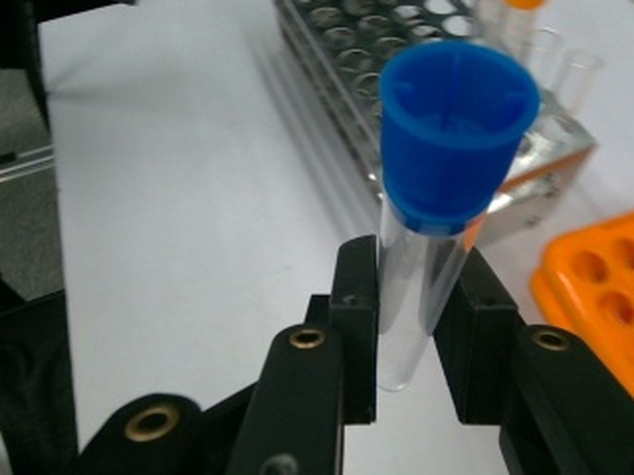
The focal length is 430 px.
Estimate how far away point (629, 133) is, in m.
0.312
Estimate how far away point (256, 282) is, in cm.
26.7
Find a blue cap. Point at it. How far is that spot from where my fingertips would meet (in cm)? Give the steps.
Where the fingertips would meet: at (394, 262), depth ≈ 11.2 cm
Blue cap: at (458, 94), depth ≈ 4.9 cm
Ahead = object depth - fingertip depth = 4.9 - 11.2 = -6.3 cm
Right of the fingertips ≈ 0.2 cm
Down from the fingertips ≈ -2.3 cm
Straight-line distance = sqrt(ahead^2 + right^2 + down^2) = sqrt((-6.3)^2 + 0.2^2 + (-2.3)^2) = 6.7 cm
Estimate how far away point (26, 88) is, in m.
1.310
